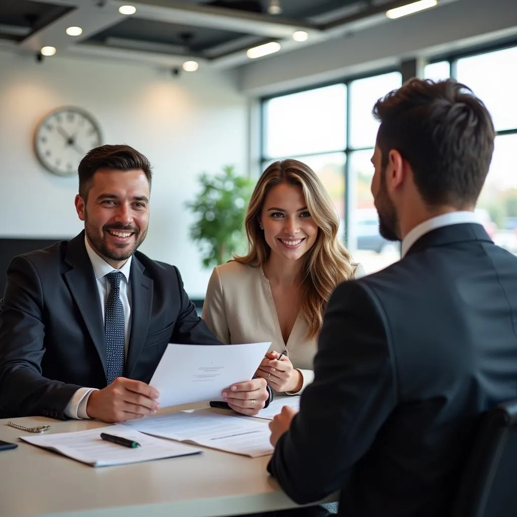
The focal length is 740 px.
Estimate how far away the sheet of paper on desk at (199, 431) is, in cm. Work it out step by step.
Edge pixels: (125, 423), (272, 451)
True size parallel to the image plane ~ 36.5 cm
Size in the image = sqrt((272 - 125)**2 + (451 - 423)**2) = 150 px
Distance = focal length * true size / size in the image = 740 * 36.5 / 150 = 180.1 cm
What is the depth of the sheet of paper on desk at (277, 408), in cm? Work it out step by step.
Edge pixels: (253, 416), (299, 401)
True size parallel to the image plane ~ 14.1 cm
Size in the image = sqrt((299 - 253)**2 + (416 - 401)**2) = 48 px
Distance = focal length * true size / size in the image = 740 * 14.1 / 48 = 217.4 cm
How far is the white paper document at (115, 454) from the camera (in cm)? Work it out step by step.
Edge pixels: (21, 437), (201, 451)
True size parallel to the image plane ~ 39.2 cm
Size in the image = sqrt((201 - 21)**2 + (451 - 437)**2) = 181 px
Distance = focal length * true size / size in the image = 740 * 39.2 / 181 = 160.3 cm
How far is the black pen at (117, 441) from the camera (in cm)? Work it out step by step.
Edge pixels: (100, 434), (139, 447)
True size parallel to the image plane ~ 9.0 cm
Size in the image = sqrt((139 - 100)**2 + (447 - 434)**2) = 41 px
Distance = focal length * true size / size in the image = 740 * 9.0 / 41 = 162.4 cm
